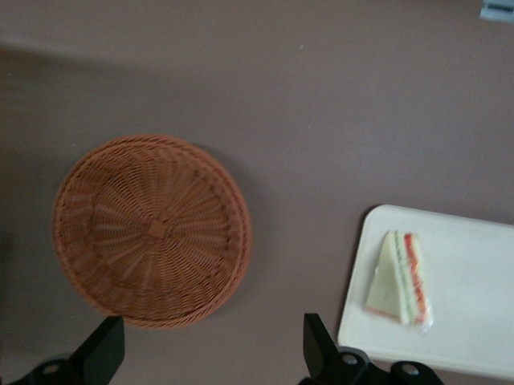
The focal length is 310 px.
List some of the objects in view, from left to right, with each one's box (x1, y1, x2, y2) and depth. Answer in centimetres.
brown wicker basket: [53, 135, 251, 328]; 49.5 cm
white rectangular tray: [338, 205, 514, 379]; 52.3 cm

